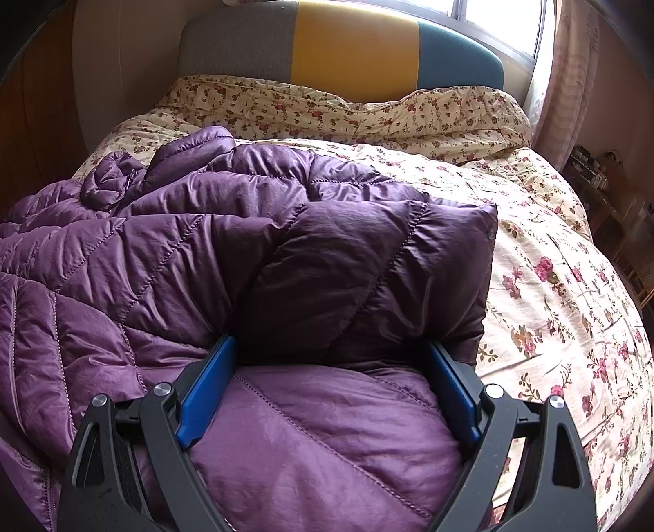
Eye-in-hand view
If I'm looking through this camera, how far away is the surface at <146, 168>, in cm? Approx. 17.3 cm
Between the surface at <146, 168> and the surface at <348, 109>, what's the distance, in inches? Approx. 21.5 in
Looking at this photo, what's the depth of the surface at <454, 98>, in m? Approx. 0.574 m
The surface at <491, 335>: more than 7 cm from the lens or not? Yes
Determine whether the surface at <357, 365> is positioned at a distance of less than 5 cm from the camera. No
